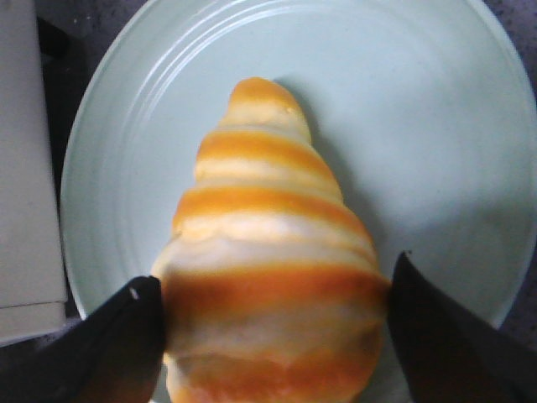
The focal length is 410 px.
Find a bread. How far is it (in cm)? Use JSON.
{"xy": [273, 277], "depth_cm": 10.9}
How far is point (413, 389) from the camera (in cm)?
10.0
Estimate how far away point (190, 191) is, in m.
0.14
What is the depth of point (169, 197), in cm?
20.5
